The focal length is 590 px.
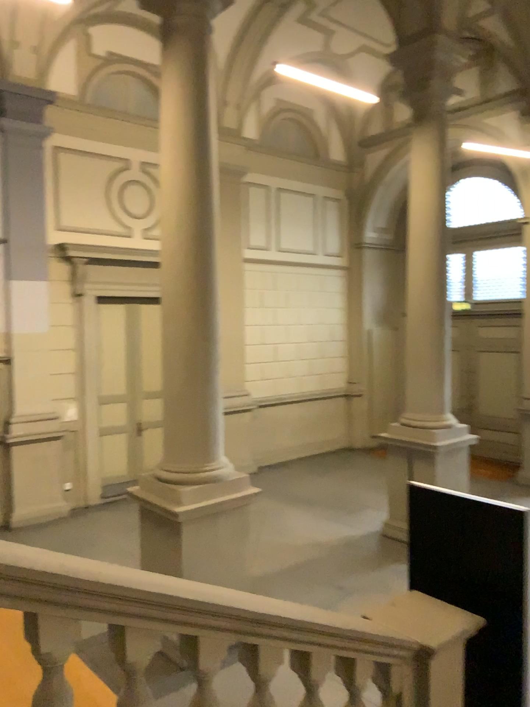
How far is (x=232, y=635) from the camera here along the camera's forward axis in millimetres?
2119

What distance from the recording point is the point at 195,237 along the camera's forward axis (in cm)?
498

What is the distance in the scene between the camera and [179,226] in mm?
4988

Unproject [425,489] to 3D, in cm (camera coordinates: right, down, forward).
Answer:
(94, 81, 349)

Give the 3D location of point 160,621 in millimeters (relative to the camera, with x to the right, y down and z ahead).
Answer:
(-344, 876, 1918)

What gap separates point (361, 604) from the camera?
10.6 ft

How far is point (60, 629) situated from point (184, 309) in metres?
3.44

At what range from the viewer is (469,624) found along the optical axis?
299 centimetres

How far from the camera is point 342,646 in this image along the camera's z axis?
96.7 inches

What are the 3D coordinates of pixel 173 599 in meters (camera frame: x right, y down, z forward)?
(-0.30, 0.80, 1.91)

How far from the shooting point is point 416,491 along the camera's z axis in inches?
139

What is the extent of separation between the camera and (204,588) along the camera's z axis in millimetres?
2049

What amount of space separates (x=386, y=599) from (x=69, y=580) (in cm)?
212

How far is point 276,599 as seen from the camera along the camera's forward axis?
239 centimetres
